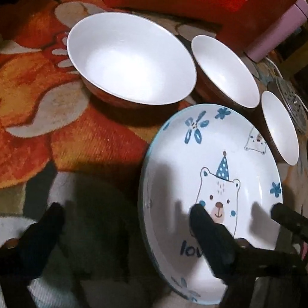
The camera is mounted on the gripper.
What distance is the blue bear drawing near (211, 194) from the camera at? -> Around 17.5cm.
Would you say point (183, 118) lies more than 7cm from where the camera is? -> Yes
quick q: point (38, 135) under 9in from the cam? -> Yes
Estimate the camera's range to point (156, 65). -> It's roughly 17.1cm from the lens.
